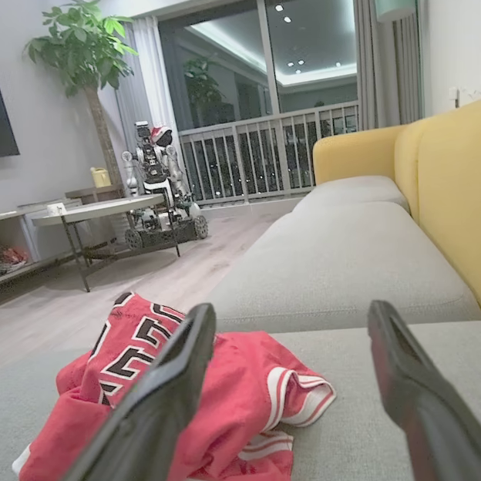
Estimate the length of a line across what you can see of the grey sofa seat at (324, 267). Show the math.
Physical span ~ 50.0 cm
Opposite edges: (227, 274), (445, 259)
Span in pixels = sqrt((445 - 227)**2 + (274 - 259)**2) = 219 px
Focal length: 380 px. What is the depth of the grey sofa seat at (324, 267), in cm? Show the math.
Depth = focal length * physical span / span in pixels = 380 * 50.0 / 219 = 86.8 cm
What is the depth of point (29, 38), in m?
2.915
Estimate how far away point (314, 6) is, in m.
3.605
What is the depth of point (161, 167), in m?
3.026
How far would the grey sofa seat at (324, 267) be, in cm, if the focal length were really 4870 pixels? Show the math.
Depth = focal length * physical span / span in pixels = 4870 * 50.0 / 219 = 1111.9 cm
